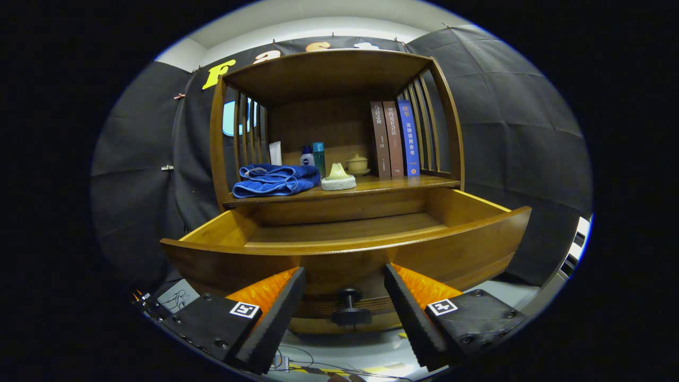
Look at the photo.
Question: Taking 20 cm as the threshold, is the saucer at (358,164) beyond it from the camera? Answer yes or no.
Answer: Yes

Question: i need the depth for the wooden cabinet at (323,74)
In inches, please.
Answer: 14.6

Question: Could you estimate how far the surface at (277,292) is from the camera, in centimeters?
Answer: 9.3

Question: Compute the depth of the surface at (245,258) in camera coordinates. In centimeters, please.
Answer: 12.8

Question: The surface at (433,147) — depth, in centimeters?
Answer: 40.4

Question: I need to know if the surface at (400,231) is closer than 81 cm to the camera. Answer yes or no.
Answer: Yes

